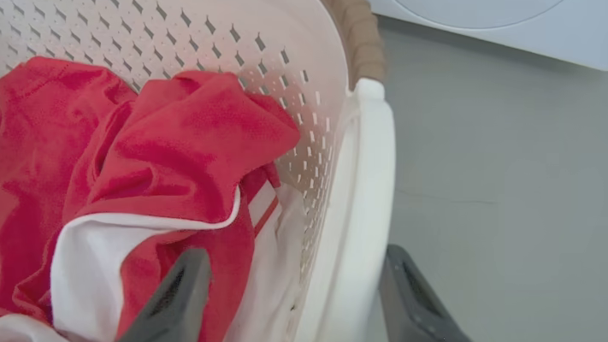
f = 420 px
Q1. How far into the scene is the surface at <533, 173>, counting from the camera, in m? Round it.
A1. approx. 0.26 m

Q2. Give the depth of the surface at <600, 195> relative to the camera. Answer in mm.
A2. approx. 255 mm

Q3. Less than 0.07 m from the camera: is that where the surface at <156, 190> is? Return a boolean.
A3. false

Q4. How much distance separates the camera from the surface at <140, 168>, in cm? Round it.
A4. approx. 14 cm

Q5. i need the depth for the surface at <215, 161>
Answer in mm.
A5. approx. 142 mm

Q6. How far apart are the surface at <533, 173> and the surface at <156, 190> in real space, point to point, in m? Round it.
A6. approx. 0.23 m

